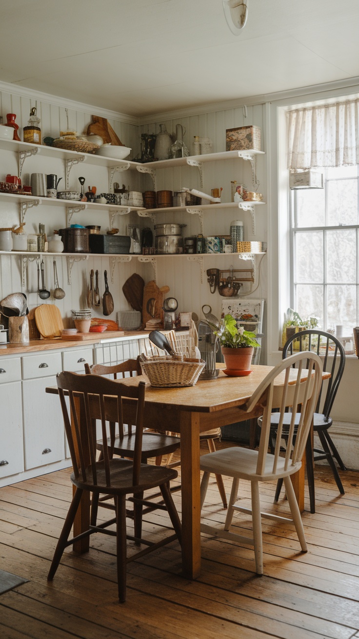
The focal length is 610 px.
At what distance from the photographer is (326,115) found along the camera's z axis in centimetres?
474

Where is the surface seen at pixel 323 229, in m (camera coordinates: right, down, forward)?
(1.14, -0.72, 4.88)

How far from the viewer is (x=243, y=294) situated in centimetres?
515

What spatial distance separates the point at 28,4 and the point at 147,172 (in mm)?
2396

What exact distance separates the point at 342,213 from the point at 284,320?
3.15 ft

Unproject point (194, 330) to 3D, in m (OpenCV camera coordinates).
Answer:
(0.11, 0.08, 4.72)

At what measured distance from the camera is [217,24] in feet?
11.4

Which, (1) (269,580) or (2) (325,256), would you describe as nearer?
(1) (269,580)

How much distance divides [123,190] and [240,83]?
55.2 inches

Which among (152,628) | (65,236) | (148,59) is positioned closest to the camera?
(152,628)

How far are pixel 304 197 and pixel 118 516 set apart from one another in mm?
3323

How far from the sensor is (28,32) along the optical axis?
3.54m

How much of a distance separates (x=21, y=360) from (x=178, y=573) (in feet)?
6.18

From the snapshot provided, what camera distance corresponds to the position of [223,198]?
17.2 feet

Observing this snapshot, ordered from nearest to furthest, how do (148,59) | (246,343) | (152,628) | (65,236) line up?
(152,628) → (246,343) → (148,59) → (65,236)

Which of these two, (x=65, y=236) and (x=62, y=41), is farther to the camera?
(x=65, y=236)

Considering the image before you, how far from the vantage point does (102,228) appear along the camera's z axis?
533cm

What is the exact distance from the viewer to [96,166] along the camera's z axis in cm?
526

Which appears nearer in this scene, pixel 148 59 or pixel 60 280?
pixel 148 59

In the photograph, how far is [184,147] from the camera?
17.0 feet

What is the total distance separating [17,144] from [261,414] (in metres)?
2.59

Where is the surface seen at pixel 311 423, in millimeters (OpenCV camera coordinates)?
(638, 506, 2963)

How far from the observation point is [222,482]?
3.51 metres
